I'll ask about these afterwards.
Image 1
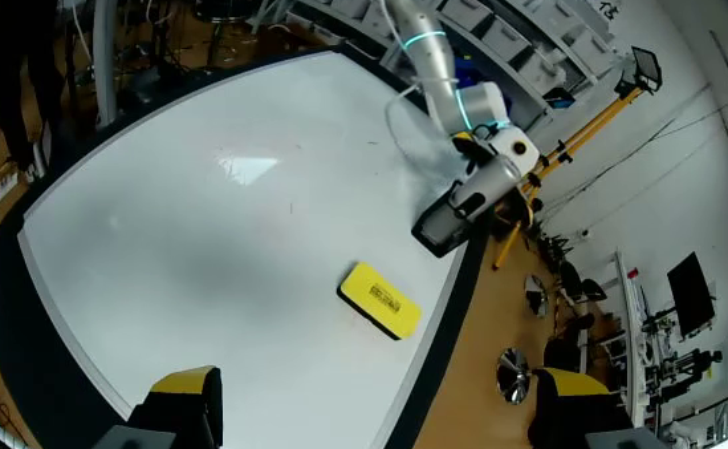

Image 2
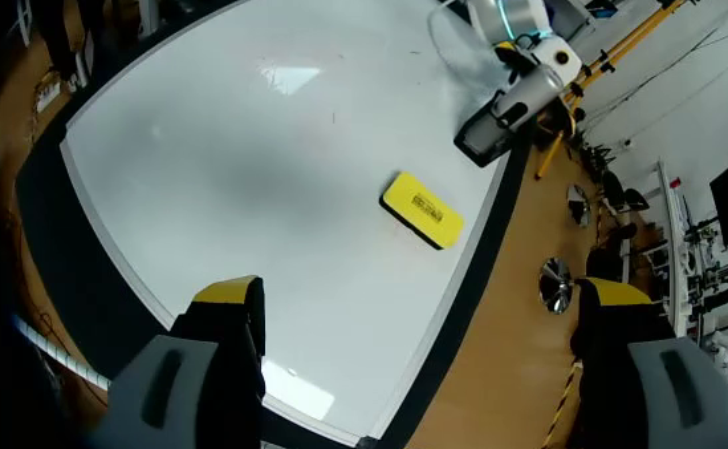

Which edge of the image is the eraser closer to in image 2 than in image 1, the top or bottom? Top.
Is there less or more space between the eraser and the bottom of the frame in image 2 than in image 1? More.
